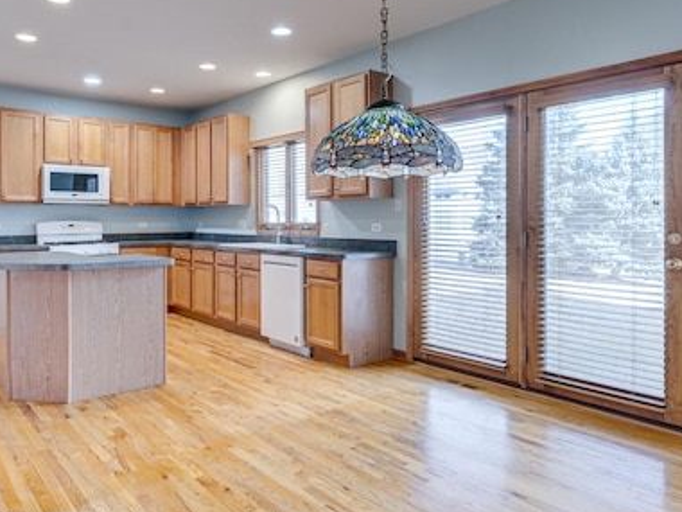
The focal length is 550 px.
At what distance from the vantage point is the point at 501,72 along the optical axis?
403cm

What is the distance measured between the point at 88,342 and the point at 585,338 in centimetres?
320

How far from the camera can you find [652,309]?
345 centimetres

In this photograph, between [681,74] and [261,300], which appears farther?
[261,300]

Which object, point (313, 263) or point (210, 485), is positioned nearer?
point (210, 485)

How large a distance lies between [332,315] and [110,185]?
360 cm

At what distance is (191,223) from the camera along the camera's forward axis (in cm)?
755

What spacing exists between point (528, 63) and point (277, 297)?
9.06 ft

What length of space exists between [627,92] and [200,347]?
384 cm

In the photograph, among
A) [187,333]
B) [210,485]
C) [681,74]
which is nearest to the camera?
[210,485]

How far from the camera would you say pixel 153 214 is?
7.23 meters

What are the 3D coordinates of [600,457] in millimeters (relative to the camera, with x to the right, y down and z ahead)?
(1275, 1002, 3022)

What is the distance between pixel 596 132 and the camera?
3.62m

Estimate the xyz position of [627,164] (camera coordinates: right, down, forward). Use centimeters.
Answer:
(166, -55, 349)

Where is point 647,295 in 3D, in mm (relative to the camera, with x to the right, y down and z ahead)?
(1729, 218, 3455)

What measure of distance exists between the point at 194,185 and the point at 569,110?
4544 millimetres

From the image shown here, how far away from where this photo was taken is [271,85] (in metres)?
6.00

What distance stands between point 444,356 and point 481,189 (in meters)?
1.33

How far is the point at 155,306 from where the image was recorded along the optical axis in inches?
152

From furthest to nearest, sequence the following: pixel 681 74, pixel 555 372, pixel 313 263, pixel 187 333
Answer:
pixel 187 333 > pixel 313 263 > pixel 555 372 > pixel 681 74

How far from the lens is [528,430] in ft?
11.0

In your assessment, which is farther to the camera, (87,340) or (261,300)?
(261,300)

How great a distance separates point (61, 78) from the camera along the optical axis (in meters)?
5.45
